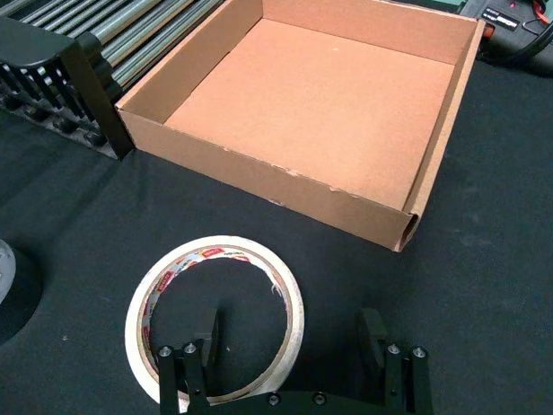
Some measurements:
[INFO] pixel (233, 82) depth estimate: 30.1 cm
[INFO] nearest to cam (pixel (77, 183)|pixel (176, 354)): pixel (176, 354)
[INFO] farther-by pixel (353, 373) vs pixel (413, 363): 2.5 cm
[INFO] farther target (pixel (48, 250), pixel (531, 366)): pixel (48, 250)
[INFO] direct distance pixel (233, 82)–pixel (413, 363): 24.9 cm
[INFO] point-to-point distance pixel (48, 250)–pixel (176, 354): 12.4 cm
